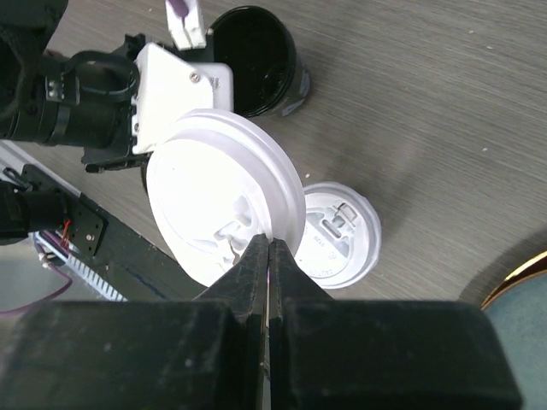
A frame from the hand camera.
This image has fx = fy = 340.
Is the spot at pixel (191,172) at a shallower depth than the spot at pixel (501,123)? Write 1 for yes and 0 for no.
1
Of the spot at pixel (516,281) and the spot at pixel (96,225), which has the smaller depth?
the spot at pixel (516,281)
From where this photo was taken, how far away is the spot at pixel (173,248)?
176 mm
What distance is the spot at pixel (508,260) from the camera at?
310 mm
How far does the camera sit from the spot at pixel (406,42)?
324 mm
